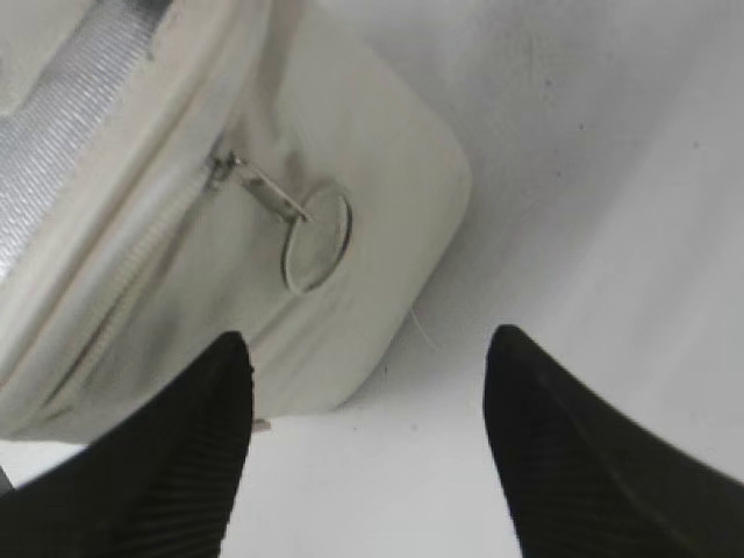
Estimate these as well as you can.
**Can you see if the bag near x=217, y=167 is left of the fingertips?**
yes

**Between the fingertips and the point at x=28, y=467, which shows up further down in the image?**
the point at x=28, y=467

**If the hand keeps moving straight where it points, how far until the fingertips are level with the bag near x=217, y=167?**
0.016 meters

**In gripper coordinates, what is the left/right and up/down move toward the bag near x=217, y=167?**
0.031 meters left, then 0.041 meters up

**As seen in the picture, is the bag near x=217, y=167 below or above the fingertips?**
above

